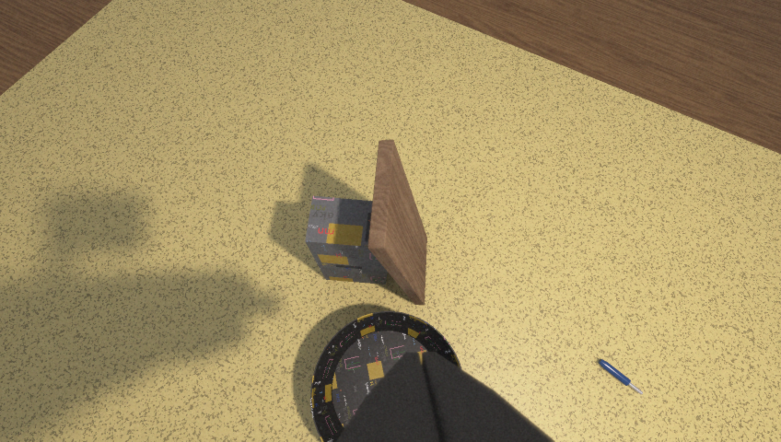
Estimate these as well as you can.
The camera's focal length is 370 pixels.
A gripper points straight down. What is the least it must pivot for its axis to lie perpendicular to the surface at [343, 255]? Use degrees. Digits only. 90
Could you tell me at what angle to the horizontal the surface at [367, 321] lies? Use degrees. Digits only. 79
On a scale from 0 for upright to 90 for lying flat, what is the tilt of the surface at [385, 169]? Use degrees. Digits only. 76
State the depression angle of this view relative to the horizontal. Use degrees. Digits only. 68
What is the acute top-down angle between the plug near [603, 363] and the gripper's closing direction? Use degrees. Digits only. 41
